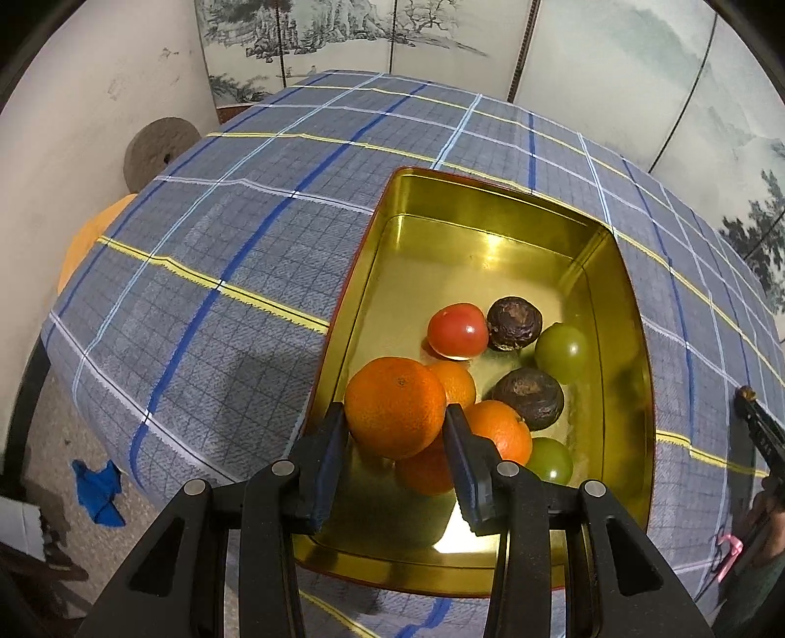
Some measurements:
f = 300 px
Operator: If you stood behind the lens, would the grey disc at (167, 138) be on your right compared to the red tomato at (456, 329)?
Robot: No
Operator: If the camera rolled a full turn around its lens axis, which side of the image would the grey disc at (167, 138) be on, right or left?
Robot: Left
